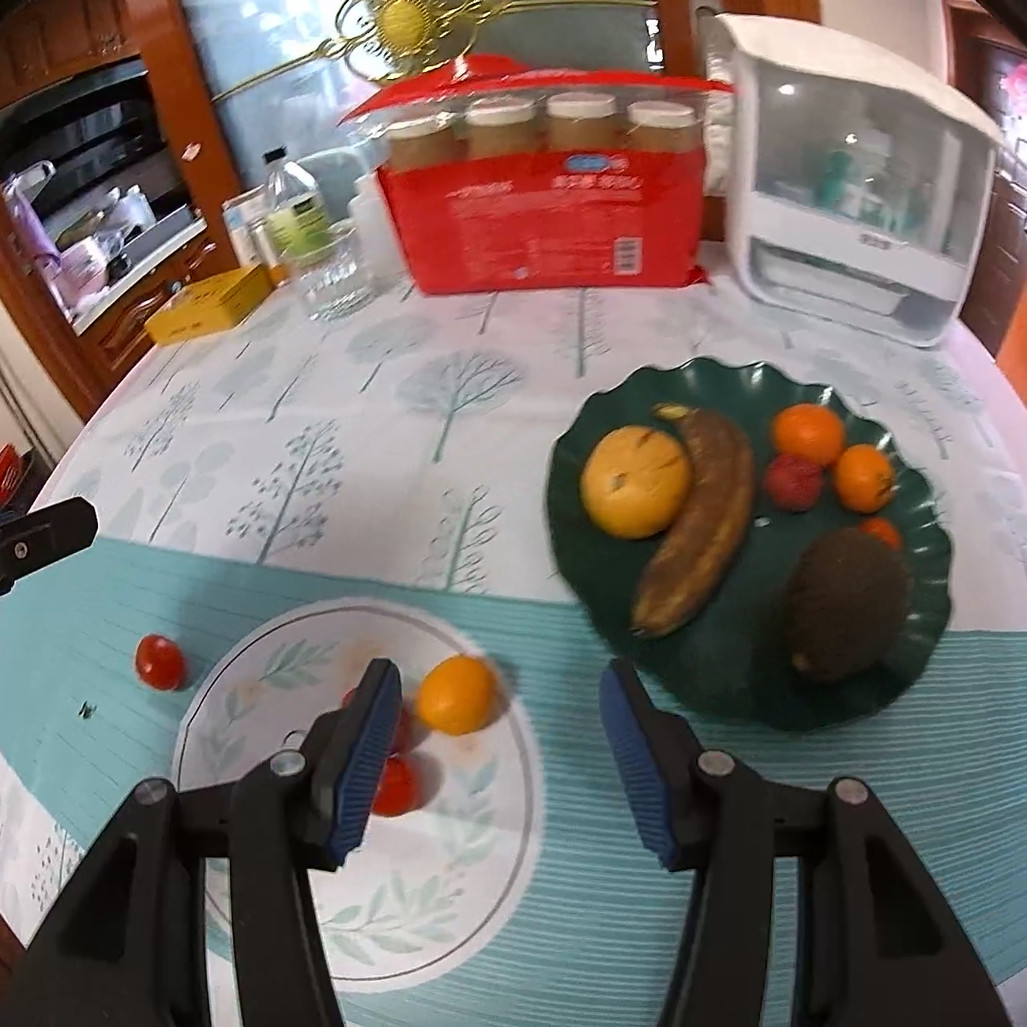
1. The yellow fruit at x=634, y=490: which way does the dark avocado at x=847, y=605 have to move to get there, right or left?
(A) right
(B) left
(B) left
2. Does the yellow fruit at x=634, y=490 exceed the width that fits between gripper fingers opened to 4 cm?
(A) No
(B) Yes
(B) Yes
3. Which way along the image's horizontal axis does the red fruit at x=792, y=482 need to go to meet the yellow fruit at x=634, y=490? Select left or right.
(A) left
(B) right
(A) left
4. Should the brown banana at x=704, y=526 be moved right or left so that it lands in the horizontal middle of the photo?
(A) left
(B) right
(A) left
